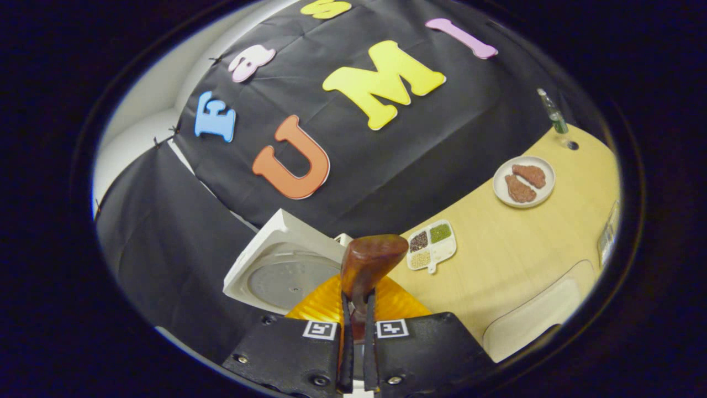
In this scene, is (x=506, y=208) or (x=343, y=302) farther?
(x=506, y=208)

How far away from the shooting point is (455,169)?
0.557 m

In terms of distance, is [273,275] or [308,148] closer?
[273,275]

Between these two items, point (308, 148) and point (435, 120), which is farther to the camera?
point (308, 148)

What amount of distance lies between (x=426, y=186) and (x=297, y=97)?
0.610 m

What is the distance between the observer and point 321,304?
88 mm

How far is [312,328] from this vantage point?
0.195 ft

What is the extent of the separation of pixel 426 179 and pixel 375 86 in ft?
1.378

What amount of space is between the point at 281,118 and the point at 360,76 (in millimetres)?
334

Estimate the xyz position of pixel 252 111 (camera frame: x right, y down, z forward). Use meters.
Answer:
(-0.398, -0.401, 0.524)

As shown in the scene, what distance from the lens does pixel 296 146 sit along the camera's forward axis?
0.604 metres

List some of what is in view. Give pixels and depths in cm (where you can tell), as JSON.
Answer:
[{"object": "lid", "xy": [281, 271], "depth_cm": 20.7}, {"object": "spoon", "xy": [371, 260], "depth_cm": 7.5}, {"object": "bottle", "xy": [554, 113]}, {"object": "table", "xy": [497, 271], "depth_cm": 27.2}]

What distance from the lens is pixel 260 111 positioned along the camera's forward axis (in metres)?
0.530

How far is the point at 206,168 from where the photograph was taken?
0.549 metres

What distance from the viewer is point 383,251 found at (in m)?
0.076

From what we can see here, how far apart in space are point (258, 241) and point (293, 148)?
20.87 inches

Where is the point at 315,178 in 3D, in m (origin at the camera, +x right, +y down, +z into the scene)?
(-0.146, -0.102, 0.650)

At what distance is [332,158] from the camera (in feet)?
2.020
